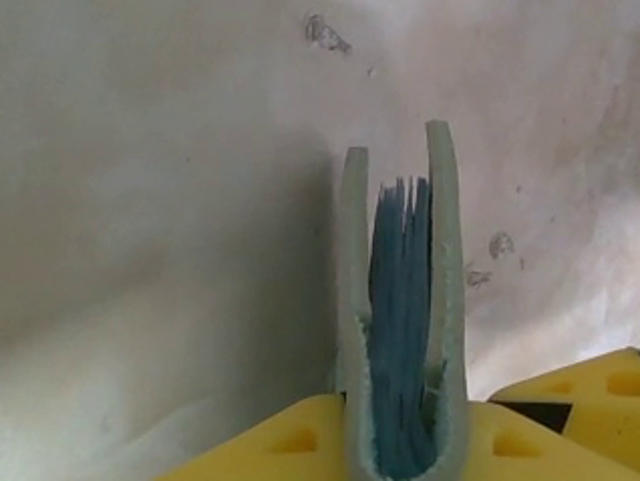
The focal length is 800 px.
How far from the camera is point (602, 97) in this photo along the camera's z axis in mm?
204

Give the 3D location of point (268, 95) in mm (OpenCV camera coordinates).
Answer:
(-8, -23, 124)

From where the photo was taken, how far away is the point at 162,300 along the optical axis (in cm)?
12.2

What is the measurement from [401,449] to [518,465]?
0.44 inches

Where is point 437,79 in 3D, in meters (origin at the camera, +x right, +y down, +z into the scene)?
(0.023, -0.032, 0.153)

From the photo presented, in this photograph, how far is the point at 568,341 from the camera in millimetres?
234

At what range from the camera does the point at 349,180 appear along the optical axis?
0.442 ft

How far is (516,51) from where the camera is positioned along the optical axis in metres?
0.169

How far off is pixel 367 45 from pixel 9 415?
7.9 cm

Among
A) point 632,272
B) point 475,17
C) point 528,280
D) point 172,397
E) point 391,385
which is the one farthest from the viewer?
point 632,272

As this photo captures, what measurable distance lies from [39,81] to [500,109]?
104 mm

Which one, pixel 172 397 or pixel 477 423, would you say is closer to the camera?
pixel 477 423

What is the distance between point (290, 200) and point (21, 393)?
0.050 metres

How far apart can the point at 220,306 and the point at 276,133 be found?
0.096 ft

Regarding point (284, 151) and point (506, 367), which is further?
point (506, 367)

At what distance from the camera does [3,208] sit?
0.331 ft

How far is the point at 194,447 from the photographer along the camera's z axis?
0.137m

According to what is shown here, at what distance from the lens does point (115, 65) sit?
105 mm

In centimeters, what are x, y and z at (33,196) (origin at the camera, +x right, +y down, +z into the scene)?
(-3.6, -0.6, 10.3)

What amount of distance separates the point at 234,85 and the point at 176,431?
56mm

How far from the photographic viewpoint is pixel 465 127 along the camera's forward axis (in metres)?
0.164

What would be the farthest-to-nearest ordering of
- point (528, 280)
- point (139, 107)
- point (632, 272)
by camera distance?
point (632, 272) > point (528, 280) > point (139, 107)

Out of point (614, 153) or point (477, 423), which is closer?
point (477, 423)
